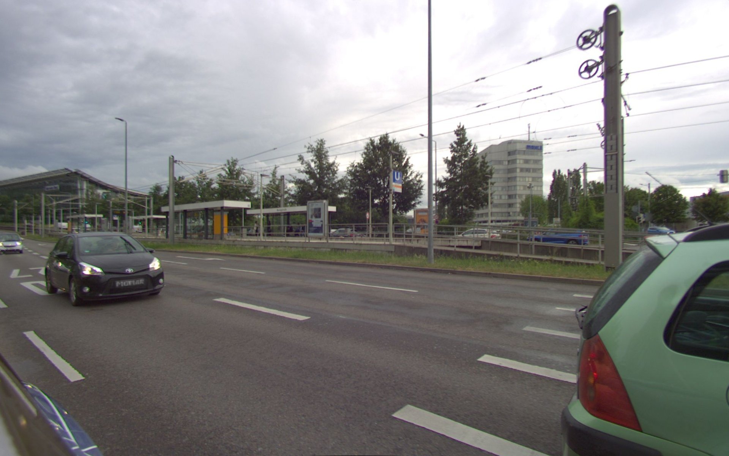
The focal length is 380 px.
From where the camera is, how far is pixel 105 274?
25.8ft

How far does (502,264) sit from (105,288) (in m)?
10.8

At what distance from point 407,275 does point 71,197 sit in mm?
74092

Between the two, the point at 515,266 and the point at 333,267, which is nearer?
the point at 515,266

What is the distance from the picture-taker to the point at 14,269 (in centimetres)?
1704

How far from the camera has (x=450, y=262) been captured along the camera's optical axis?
43.5 feet

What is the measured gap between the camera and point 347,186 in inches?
2145

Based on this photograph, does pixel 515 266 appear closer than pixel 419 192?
Yes

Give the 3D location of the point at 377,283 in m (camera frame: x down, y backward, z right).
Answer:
(1.48, -10.21, 0.50)

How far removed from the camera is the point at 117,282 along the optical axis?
795 cm

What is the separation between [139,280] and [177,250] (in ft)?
64.2

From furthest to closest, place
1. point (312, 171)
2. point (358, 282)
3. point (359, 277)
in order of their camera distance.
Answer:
point (312, 171) → point (359, 277) → point (358, 282)

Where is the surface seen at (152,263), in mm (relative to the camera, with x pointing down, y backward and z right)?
(823, -8839, -4812)

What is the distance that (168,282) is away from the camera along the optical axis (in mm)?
11466

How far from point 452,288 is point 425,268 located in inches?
135

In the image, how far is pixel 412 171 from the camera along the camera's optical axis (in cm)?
4616

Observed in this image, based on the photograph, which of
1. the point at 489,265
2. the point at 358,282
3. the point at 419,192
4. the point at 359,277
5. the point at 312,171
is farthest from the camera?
the point at 312,171

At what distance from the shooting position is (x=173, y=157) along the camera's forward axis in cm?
3051

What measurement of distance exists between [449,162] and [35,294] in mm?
36435

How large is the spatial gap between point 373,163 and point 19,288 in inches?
1438

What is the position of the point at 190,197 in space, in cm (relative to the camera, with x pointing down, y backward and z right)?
(-608, -7934, -3532)

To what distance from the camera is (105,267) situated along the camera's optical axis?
7.93 meters

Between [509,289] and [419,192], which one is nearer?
[509,289]
